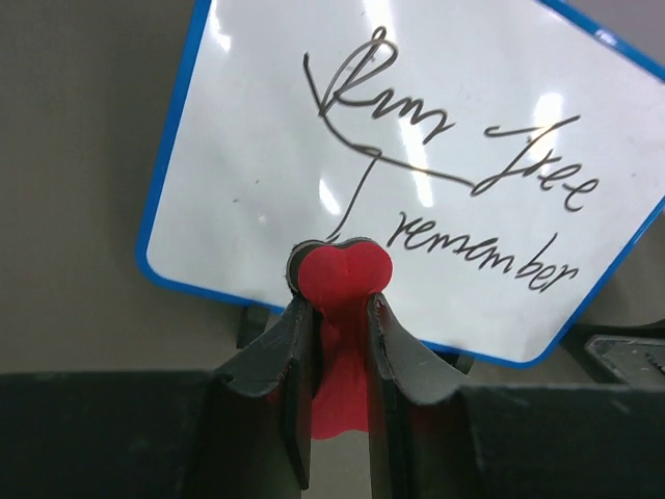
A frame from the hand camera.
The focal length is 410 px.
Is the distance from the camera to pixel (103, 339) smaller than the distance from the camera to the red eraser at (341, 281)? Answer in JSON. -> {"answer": false}
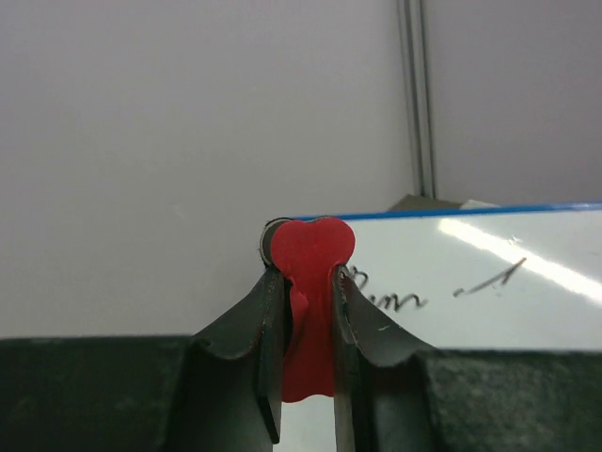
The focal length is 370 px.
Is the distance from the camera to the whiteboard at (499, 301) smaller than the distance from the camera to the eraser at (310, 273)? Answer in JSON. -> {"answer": false}
